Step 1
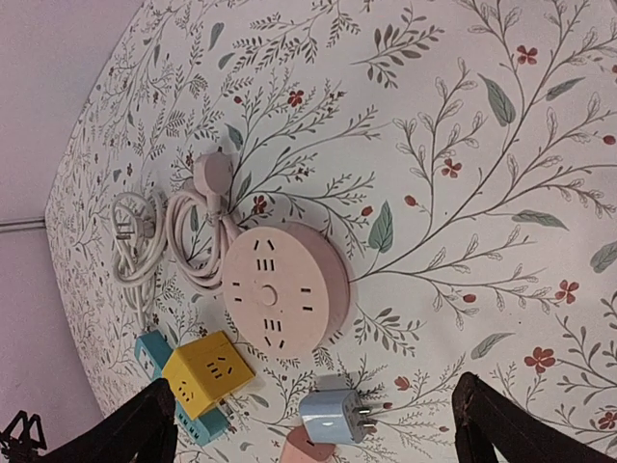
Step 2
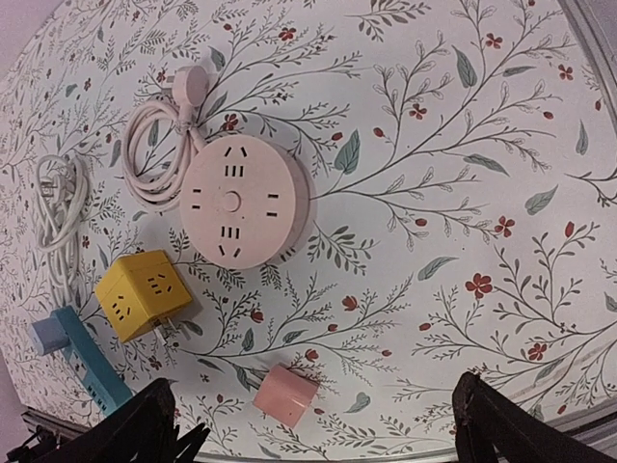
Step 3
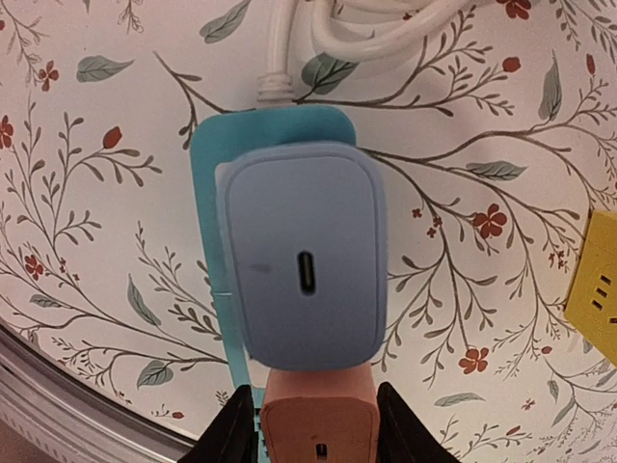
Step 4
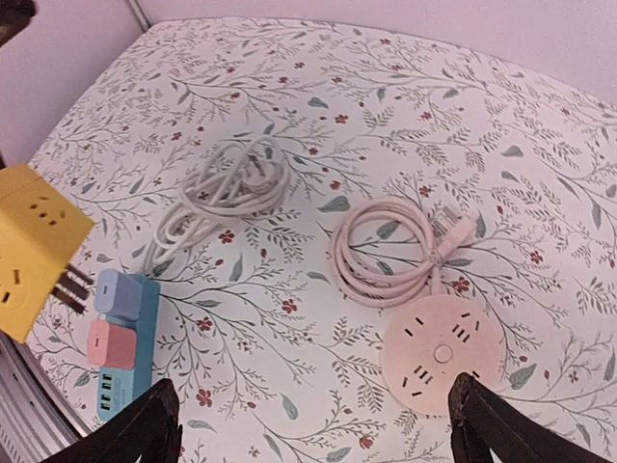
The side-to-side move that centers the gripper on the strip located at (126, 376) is one hundred seventy-nine millimetres to the left.
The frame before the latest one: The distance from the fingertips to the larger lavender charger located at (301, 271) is fifty-nine millimetres.
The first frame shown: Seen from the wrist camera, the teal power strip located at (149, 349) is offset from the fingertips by two hundred millimetres to the left.
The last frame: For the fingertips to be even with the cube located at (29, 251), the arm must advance twenty-seven millimetres.
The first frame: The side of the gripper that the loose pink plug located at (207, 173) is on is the left.
